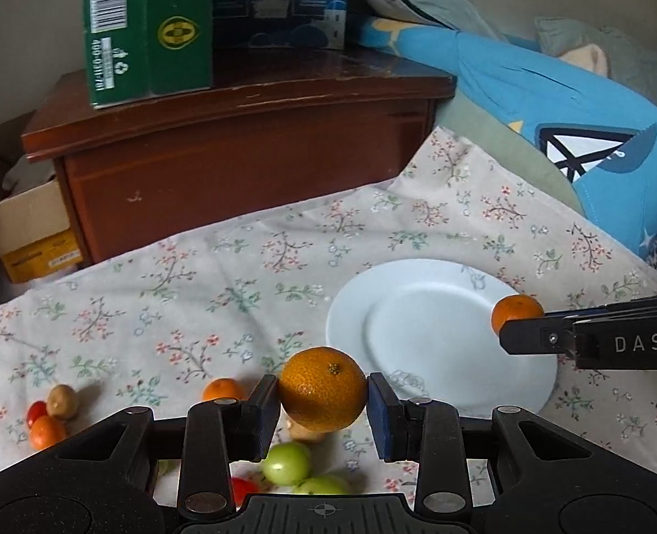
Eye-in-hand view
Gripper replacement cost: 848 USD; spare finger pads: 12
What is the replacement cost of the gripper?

The gripper replacement cost is 848 USD.

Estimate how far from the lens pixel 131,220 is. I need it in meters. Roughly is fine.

0.39 metres.

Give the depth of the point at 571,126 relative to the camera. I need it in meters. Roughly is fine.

0.35 metres.

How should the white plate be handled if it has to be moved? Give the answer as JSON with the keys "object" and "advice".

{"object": "white plate", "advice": "Move the other gripper clear first, then hold the plate by its rim, keep it level and set it down gently."}

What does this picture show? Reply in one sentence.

A black gripper holds an orange fruit above a floral cloth with a white plate and other small fruits on it, while another gripper holds a small orange item over the plate and a brown wooden piece of furniture stands behind.

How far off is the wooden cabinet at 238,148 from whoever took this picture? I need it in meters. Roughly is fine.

0.40 metres.

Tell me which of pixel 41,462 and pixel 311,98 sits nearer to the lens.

Pixel 41,462.

